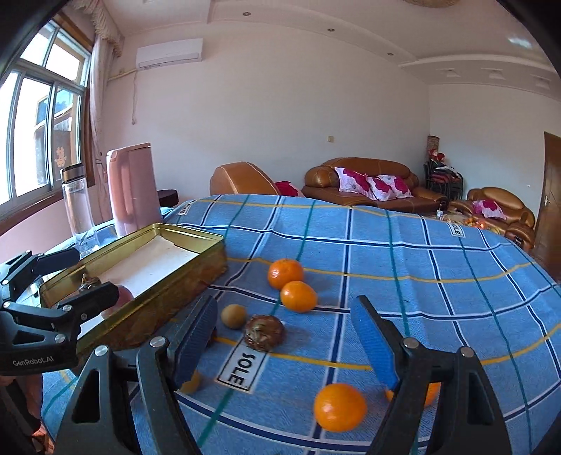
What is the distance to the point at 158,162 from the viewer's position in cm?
207.1

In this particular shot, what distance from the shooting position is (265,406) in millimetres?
133

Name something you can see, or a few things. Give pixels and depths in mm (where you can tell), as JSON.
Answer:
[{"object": "blurred orange", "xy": [340, 406], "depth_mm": 109}, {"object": "small yellowish fruit", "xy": [191, 382]}]

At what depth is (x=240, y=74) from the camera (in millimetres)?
1958

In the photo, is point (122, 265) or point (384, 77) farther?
point (384, 77)

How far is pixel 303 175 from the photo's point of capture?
2758mm

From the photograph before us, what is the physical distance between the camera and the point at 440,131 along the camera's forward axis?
298.5cm

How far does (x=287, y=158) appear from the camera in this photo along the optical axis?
8.556ft

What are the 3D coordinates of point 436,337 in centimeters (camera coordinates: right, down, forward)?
(17.0, 10.8, 17.6)

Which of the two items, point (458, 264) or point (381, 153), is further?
point (381, 153)

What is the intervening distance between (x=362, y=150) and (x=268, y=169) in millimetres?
1504

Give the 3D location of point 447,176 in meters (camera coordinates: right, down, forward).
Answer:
(2.747, -1.073, 2.712)

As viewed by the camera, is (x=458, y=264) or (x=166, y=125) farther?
(x=166, y=125)

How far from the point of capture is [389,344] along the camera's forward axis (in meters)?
0.071

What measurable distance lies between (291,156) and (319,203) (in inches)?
94.58

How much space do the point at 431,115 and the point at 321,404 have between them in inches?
195.06

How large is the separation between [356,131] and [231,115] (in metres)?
1.806

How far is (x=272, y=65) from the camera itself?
6.649 feet
